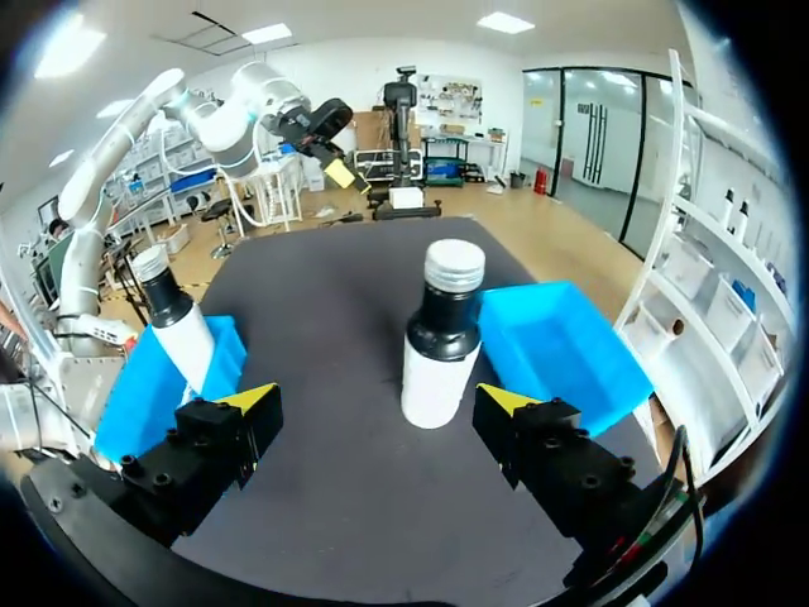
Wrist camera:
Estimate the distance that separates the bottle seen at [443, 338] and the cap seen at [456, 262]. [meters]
0.058 m
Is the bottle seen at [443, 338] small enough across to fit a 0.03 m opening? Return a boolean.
False
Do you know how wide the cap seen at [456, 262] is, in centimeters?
3.9 cm
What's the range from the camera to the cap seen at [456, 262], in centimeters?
16.5 cm
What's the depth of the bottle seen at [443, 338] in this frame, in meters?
0.191 m
